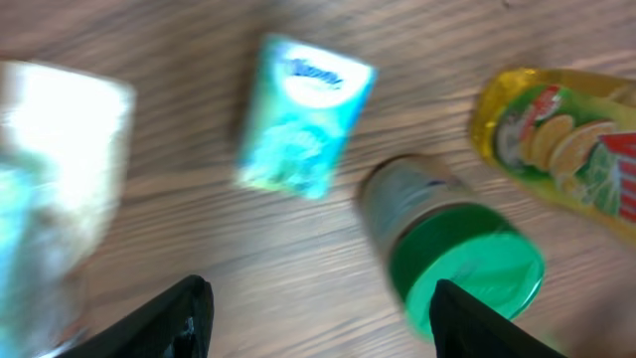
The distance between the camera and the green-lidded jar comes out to 13.5 cm.
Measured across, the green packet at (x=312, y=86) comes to 4.8 cm.
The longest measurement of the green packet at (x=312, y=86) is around 7.1 cm.
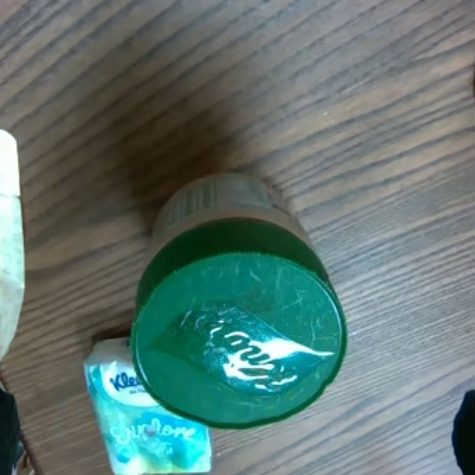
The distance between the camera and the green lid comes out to 13.2 cm.
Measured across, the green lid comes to 6.0 cm.
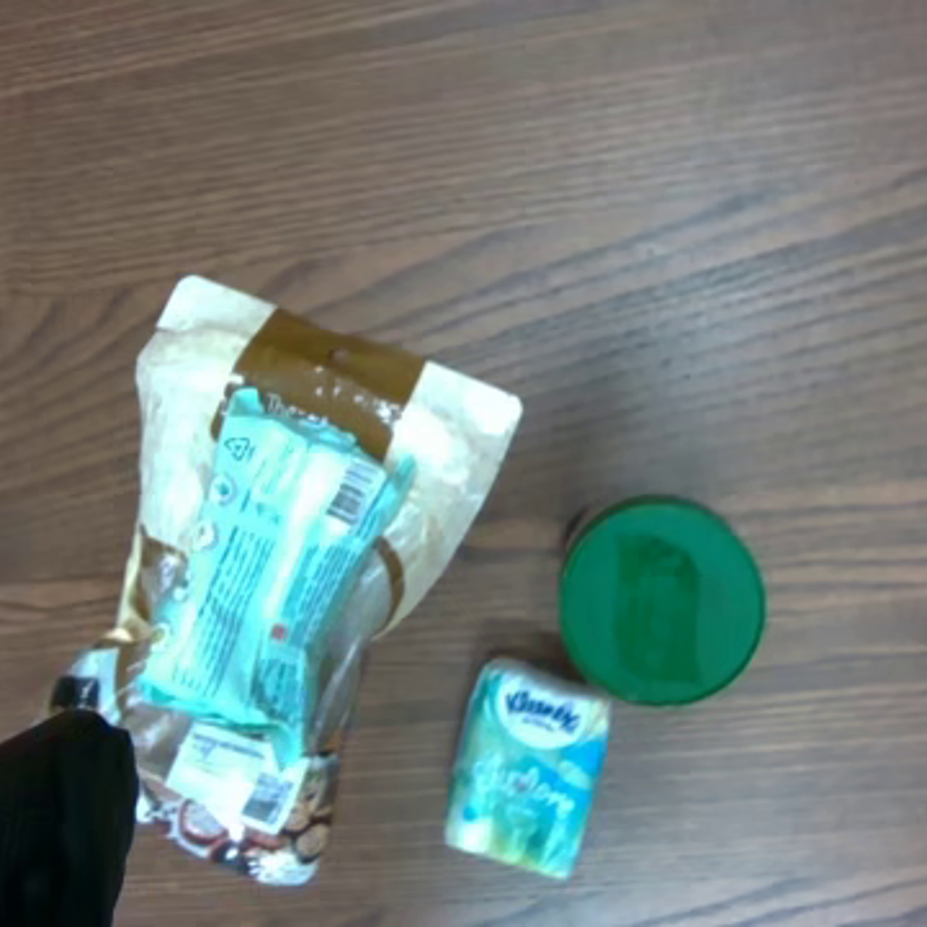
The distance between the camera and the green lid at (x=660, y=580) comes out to 26.2 cm.
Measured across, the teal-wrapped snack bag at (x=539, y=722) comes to 5.5 cm.
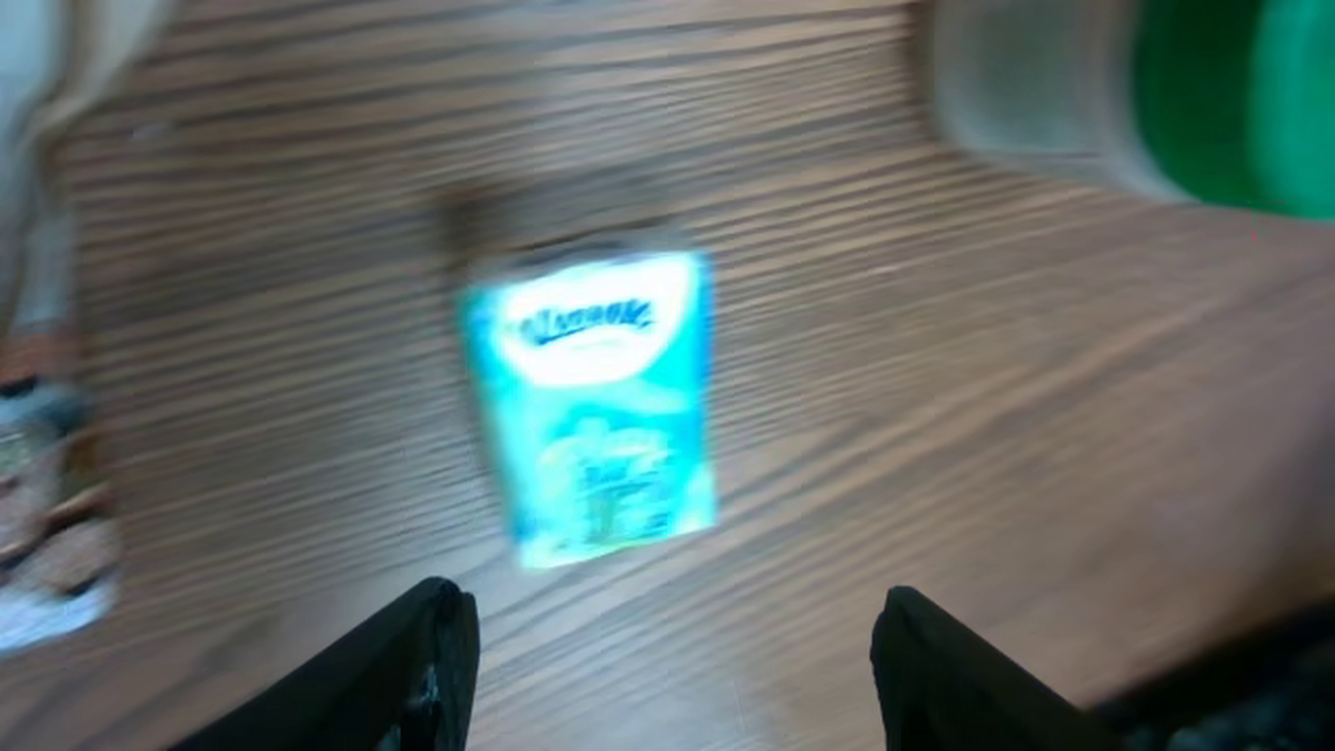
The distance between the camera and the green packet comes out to 14.1 cm.
